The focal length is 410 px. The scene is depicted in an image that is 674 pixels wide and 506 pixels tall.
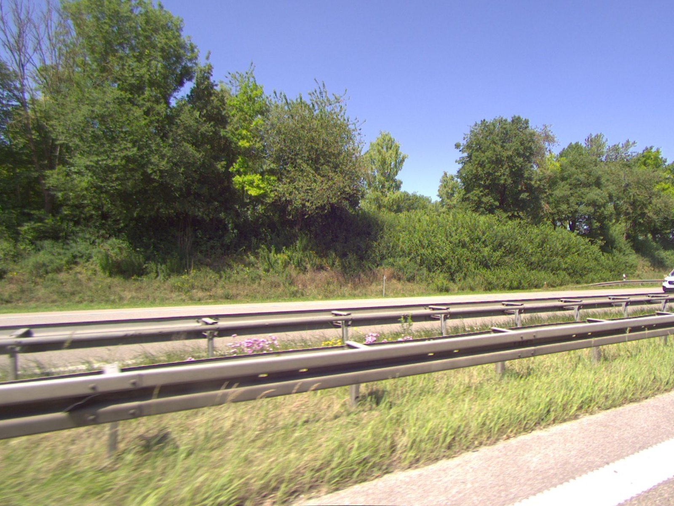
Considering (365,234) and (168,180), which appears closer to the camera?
(168,180)

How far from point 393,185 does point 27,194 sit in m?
46.9

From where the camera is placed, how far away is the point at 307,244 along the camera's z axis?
3162cm

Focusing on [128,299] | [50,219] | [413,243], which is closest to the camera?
[128,299]

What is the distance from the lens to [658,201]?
48664 millimetres

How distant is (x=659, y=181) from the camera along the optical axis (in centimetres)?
5472

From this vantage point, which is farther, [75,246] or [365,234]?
[365,234]

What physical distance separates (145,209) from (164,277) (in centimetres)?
409

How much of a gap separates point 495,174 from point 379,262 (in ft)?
66.2

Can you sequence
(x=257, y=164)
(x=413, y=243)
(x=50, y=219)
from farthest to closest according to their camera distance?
(x=257, y=164)
(x=413, y=243)
(x=50, y=219)

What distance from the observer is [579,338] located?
5.17 meters

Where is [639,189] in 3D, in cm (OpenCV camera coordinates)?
(3846, -776, 5124)

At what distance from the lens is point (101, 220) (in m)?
26.5

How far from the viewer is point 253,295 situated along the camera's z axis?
1000 inches

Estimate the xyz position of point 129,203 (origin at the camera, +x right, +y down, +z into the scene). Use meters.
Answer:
(-13.10, -3.03, 26.77)

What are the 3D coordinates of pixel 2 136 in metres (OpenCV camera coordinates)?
(-19.50, -6.50, 25.07)

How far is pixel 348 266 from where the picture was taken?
1201 inches

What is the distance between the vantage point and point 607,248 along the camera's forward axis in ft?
160

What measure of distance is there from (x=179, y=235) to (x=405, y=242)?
1724cm

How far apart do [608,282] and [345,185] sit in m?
29.2

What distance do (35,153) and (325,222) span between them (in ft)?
63.1

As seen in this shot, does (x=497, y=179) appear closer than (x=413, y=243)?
No

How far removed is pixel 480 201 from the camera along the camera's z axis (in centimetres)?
4375
